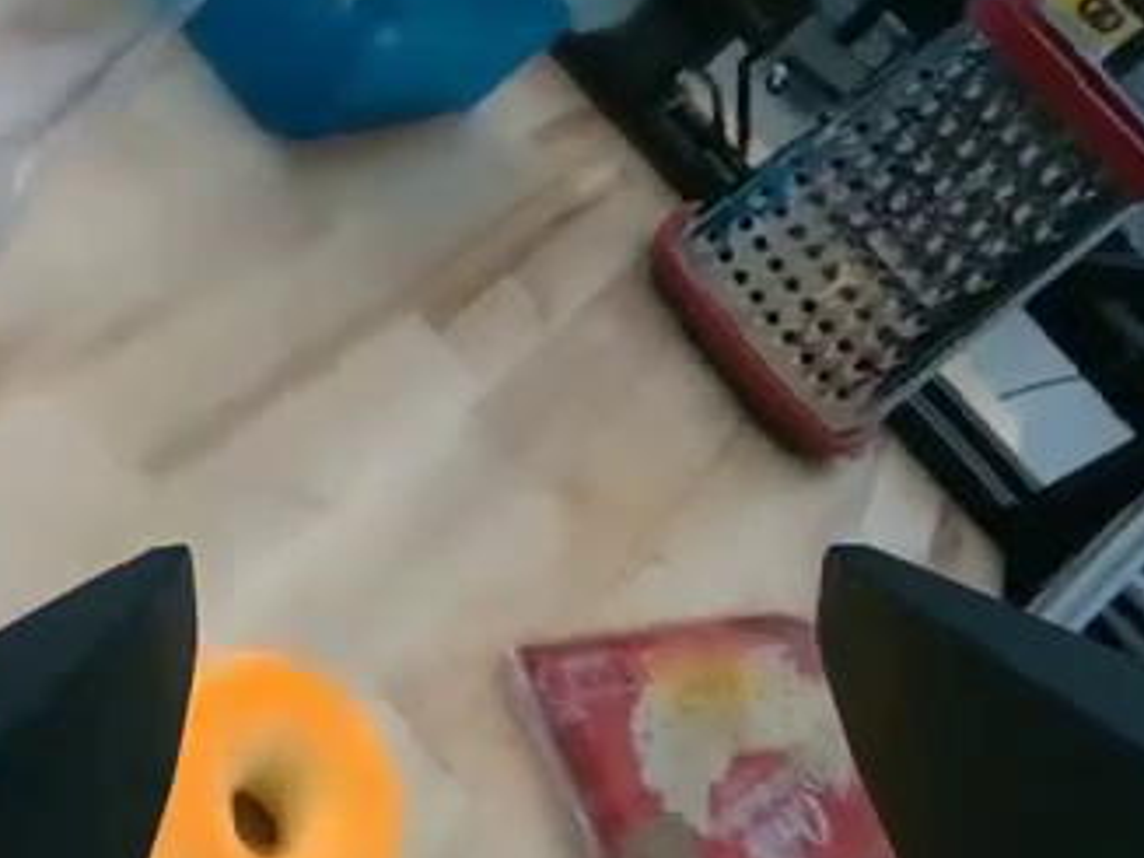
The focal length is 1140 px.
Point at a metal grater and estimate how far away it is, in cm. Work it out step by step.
Pixel: (911, 218)
Opposite edges: (887, 74), (1050, 275)
Size in the image = √((1050 − 887)² + (275 − 74)²) = 259 px
Actual size ≈ 11.4 cm
Depth = focal length × actual size ÷ size in the image = 1140 × 11.4 ÷ 259 = 50.2 cm
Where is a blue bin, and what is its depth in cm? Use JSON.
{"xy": [337, 64], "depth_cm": 42.5}
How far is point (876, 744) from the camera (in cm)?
9.5
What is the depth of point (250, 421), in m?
0.364
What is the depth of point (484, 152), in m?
0.555
